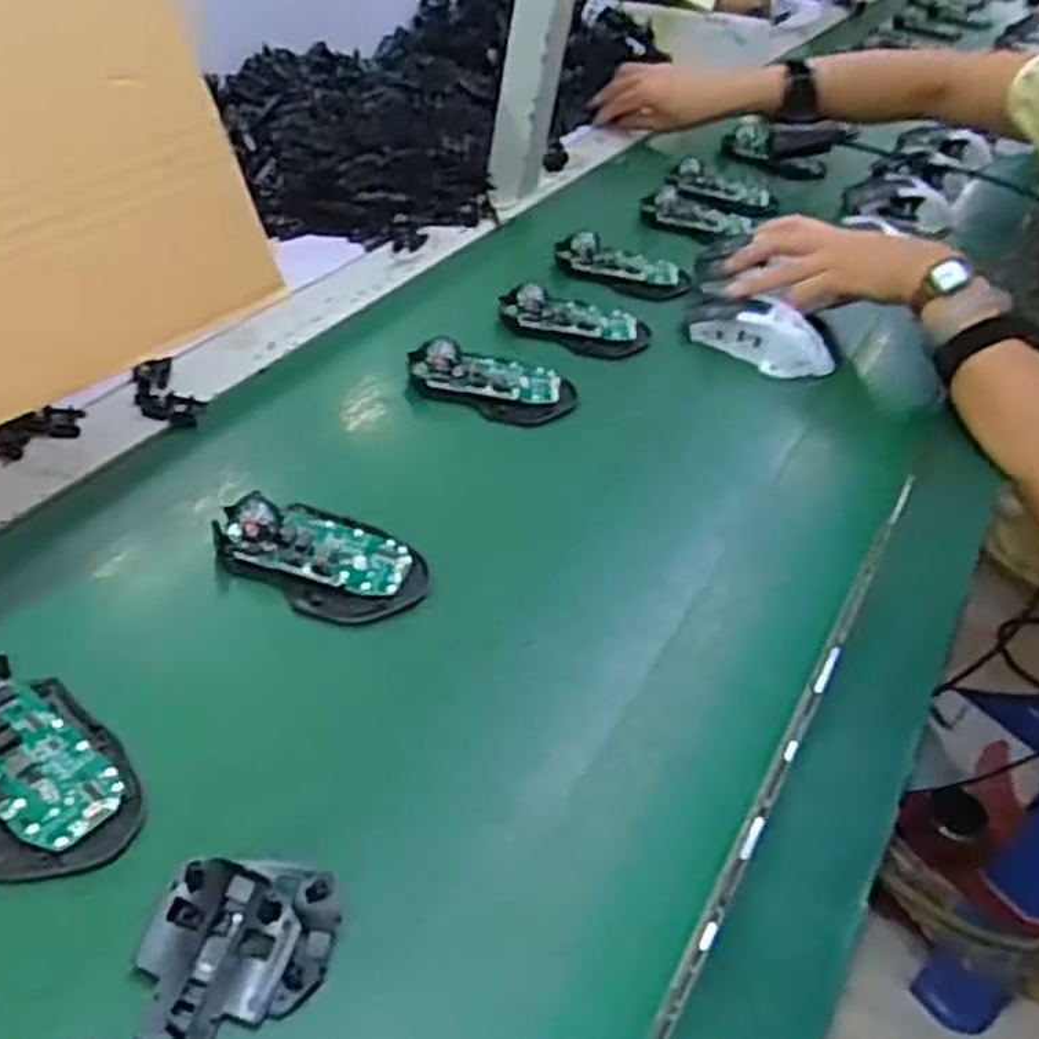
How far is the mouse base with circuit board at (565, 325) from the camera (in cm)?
74.9
